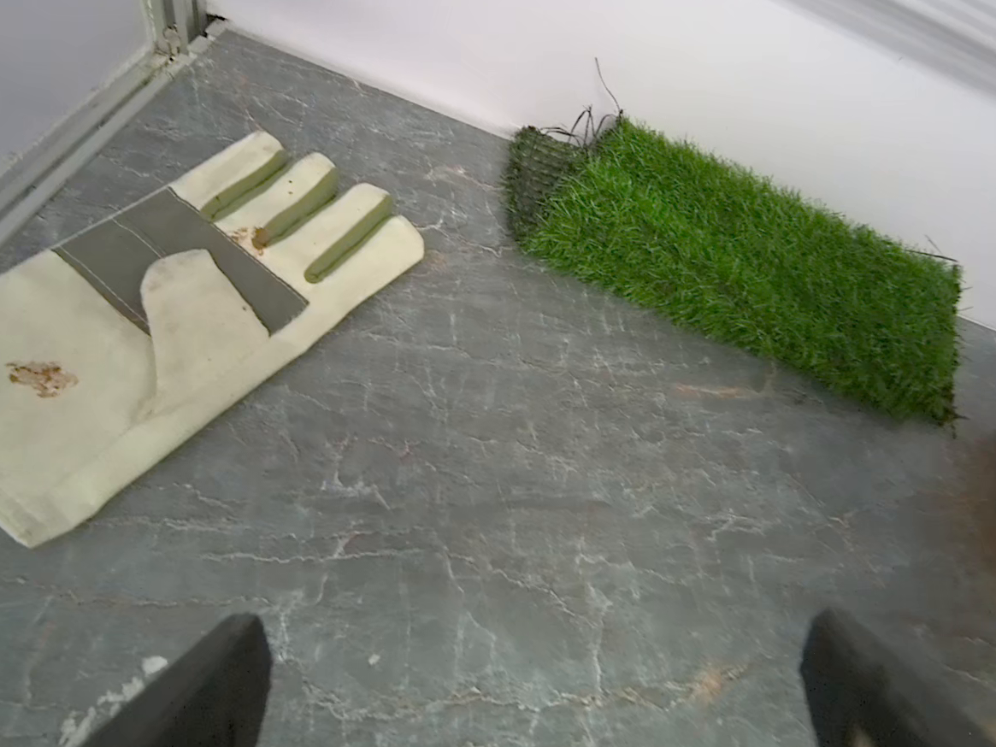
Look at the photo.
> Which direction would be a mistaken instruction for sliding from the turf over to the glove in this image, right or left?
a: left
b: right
b
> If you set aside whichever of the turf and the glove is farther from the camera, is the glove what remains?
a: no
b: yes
b
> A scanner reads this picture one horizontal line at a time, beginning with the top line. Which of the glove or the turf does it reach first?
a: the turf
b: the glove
a
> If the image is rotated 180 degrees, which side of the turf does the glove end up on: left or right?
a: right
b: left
a
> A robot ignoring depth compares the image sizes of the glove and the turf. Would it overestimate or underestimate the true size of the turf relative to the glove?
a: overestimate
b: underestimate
b
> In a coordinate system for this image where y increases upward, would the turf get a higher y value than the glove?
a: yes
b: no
a
